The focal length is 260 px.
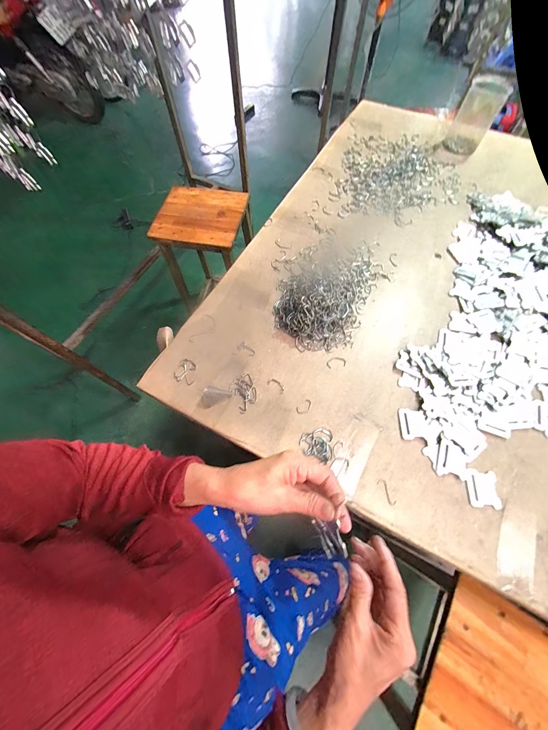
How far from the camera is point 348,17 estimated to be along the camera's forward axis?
5.110 feet

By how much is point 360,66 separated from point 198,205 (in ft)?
6.304

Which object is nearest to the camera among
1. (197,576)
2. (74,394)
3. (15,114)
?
(197,576)

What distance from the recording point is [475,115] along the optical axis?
75.2 centimetres

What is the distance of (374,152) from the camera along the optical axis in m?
0.792

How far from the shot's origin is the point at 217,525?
474 mm

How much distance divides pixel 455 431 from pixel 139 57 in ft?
4.532

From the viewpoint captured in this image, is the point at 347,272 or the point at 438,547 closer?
the point at 438,547

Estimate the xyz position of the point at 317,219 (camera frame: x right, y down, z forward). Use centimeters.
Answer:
(11.1, -37.4, 66.7)

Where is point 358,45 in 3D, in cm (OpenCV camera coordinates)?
(52.2, -197.9, 161.2)

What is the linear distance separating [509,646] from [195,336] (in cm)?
77.6

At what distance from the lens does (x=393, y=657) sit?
22.2cm

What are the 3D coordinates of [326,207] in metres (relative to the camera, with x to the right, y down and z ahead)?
(0.138, -0.413, 0.685)

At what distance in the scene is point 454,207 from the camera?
0.689 meters

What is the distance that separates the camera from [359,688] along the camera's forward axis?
0.739 feet

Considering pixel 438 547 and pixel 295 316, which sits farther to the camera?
pixel 295 316

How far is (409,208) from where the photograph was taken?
0.683 m

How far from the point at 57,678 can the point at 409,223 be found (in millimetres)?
883

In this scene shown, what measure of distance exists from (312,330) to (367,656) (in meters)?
0.424

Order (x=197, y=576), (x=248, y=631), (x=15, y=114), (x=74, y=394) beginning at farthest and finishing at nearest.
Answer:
(x=74, y=394), (x=15, y=114), (x=248, y=631), (x=197, y=576)

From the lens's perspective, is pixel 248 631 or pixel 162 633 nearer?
pixel 162 633

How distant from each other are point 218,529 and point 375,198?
33.89 inches

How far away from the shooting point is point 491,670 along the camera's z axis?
43.7 cm
